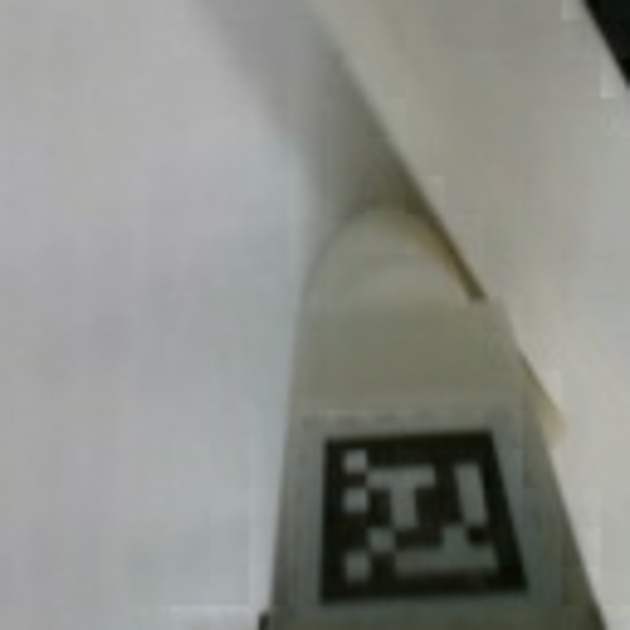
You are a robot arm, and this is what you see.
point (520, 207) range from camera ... 11 cm
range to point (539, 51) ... 11 cm
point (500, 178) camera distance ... 11 cm
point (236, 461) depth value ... 15 cm
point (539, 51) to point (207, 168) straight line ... 6 cm
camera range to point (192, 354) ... 14 cm
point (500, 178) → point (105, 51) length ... 7 cm
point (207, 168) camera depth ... 14 cm
